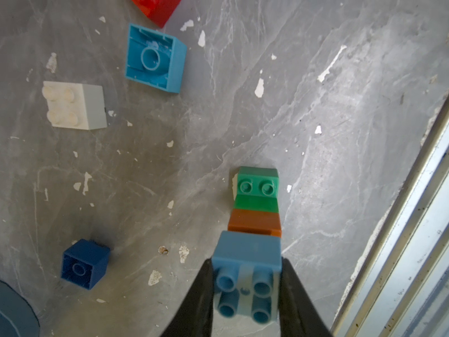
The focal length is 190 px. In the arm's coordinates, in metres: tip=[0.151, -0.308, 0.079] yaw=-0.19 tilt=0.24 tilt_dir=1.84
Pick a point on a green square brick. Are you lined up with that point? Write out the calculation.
Green square brick: pixel (256, 180)
Where the gripper would land: (242, 270)
Gap right in the image ≈ 0.005 m
Gap up in the image ≈ 0.026 m
Image right, in the arm's axes = (cos(yaw), sin(yaw)) = (cos(-0.19), sin(-0.19)) = (0.982, -0.189)
Image up, in the arm's axes = (-sin(yaw), cos(yaw)) = (0.189, 0.982)
Move = gap right × image right + gap up × image up = 0.005 × (0.982, -0.189) + 0.026 × (0.189, 0.982) = (0.010, 0.025) m
Target = tip + move = (0.151, -0.308) + (0.010, 0.025) = (0.161, -0.283) m
Length of the move = √(0.010² + 0.025²) = 0.027 m
Lined up (within 0.02 m)? 0.027 ≥ 0.02, so no
